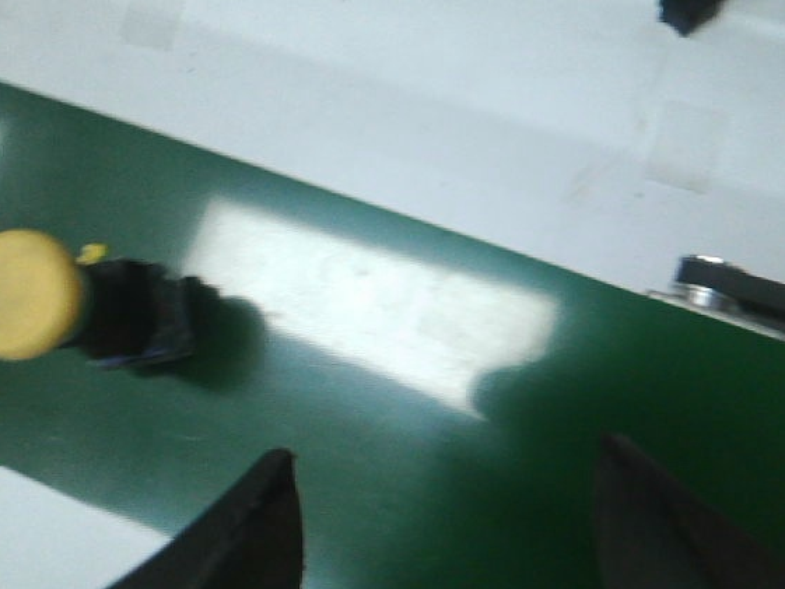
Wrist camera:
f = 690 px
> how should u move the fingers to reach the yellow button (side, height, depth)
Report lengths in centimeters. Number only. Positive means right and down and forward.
-10.9, -1.4, 7.5
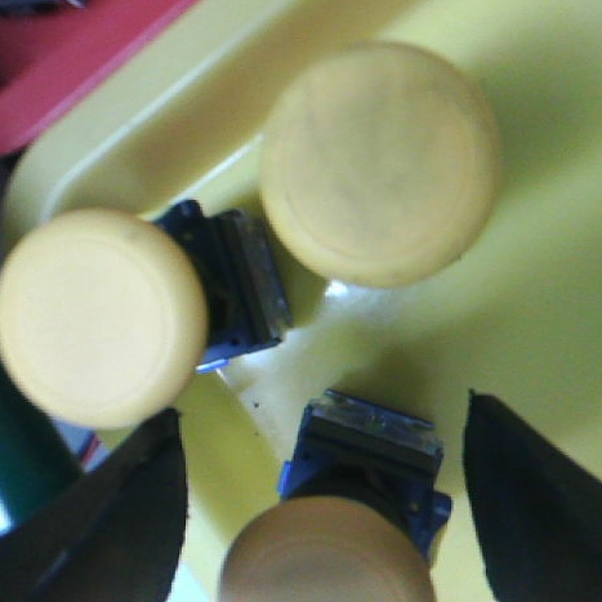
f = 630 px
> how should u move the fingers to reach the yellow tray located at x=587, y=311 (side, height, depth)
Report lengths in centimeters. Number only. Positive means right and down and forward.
6.8, -0.3, 5.8
